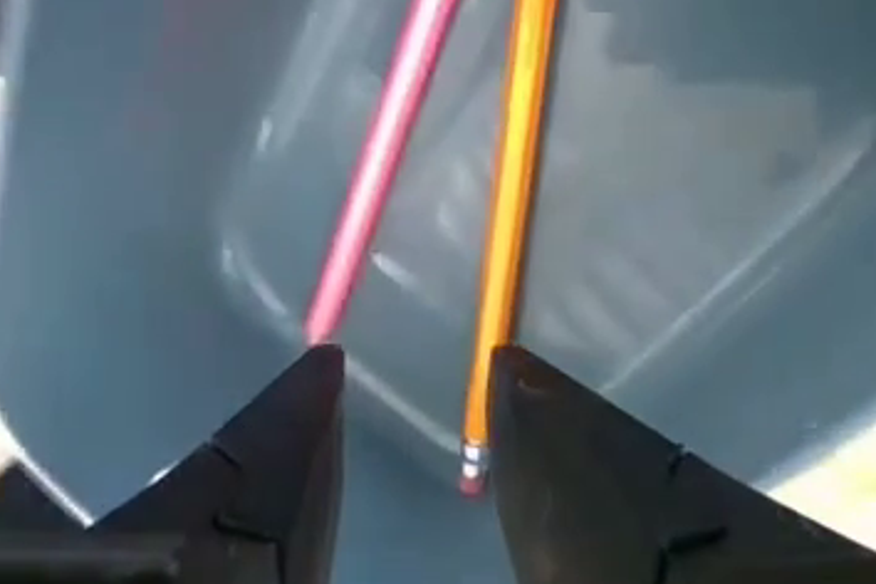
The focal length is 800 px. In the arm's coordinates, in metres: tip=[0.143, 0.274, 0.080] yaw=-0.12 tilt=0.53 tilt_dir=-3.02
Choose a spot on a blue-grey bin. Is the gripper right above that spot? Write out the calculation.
Blue-grey bin: at (738, 92)
Going straight down, the gripper lands at: (585, 186)
Offset right in the picture ≈ 0.026 m
Offset up in the picture ≈ 0.024 m
Picture right, in the arm's axes = (cos(yaw), sin(yaw)) = (cos(-0.12), sin(-0.12)) = (0.993, -0.120)
Picture up, in the arm's axes = (-sin(yaw), cos(yaw)) = (0.120, 0.993)
Move = offset right × picture right + offset up × picture up = 0.026 × (0.993, -0.120) + 0.024 × (0.120, 0.993) = (0.029, 0.021) m
Goal = tip + move = (0.143, 0.274) + (0.029, 0.021) = (0.172, 0.295) m
Length of the move = √(0.029² + 0.021²) = 0.036 m
Lined up (within 0.02 m)? 0.036 ≥ 0.02, so no
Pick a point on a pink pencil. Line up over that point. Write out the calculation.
Pink pencil: at (416, 43)
Going straight down, the gripper lands at: (585, 186)
Offset right in the picture ≈ -0.038 m
Offset up in the picture ≈ 0.029 m
Picture right, in the arm's axes = (cos(yaw), sin(yaw)) = (cos(-0.12), sin(-0.12)) = (0.993, -0.120)
Picture up, in the arm's axes = (-sin(yaw), cos(yaw)) = (0.120, 0.993)
Move = offset right × picture right + offset up × picture up = -0.038 × (0.993, -0.120) + 0.029 × (0.120, 0.993) = (-0.034, 0.033) m
Goal = tip + move = (0.143, 0.274) + (-0.034, 0.033) = (0.109, 0.307) m
Length of the move = √((-0.034)² + 0.033²) = 0.047 m
Lined up before moving (within 0.02 m)? 0.047 ≥ 0.02, so no
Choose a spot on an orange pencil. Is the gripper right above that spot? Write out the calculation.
Orange pencil: at (528, 92)
Going straight down, the gripper lands at: (585, 186)
Offset right in the picture ≈ -0.012 m
Offset up in the picture ≈ 0.021 m
Picture right, in the arm's axes = (cos(yaw), sin(yaw)) = (cos(-0.12), sin(-0.12)) = (0.993, -0.120)
Picture up, in the arm's axes = (-sin(yaw), cos(yaw)) = (0.120, 0.993)
Move = offset right × picture right + offset up × picture up = -0.012 × (0.993, -0.120) + 0.021 × (0.120, 0.993) = (-0.009, 0.022) m
Goal = tip + move = (0.143, 0.274) + (-0.009, 0.022) = (0.134, 0.296) m
Length of the move = √((-0.009)² + 0.022²) = 0.024 m
Lined up (within 0.02 m)? 0.024 ≥ 0.02, so no
